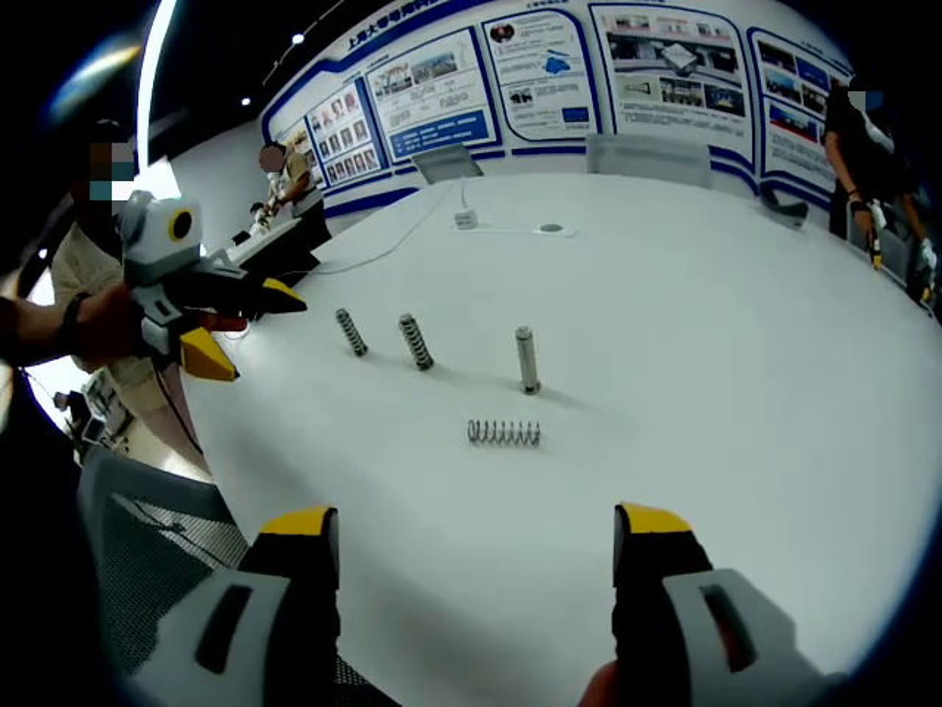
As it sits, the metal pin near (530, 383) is 2.2 in tall.
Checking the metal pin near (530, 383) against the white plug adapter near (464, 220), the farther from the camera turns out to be the white plug adapter.
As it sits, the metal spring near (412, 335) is 2.1 in tall.
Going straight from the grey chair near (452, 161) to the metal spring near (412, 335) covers 66.5 in.
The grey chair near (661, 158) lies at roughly 27.4 in from the camera.
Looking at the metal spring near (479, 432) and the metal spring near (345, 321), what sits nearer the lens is the metal spring near (479, 432).
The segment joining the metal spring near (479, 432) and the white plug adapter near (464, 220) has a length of 17.9 in.
